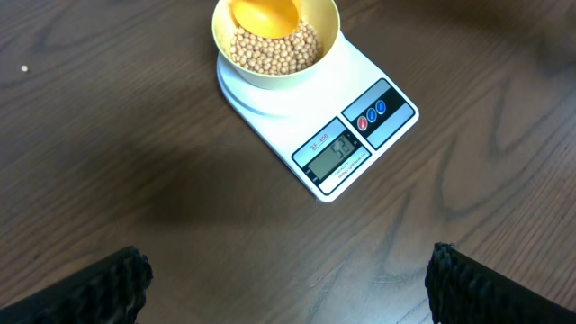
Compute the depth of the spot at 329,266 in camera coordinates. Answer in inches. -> 11.2 inches
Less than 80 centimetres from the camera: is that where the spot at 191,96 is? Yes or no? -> yes
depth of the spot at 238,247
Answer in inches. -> 11.4 inches
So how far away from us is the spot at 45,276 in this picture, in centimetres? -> 27.5 centimetres
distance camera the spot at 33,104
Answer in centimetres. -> 32.9 centimetres
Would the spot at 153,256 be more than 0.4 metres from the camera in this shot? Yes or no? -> no
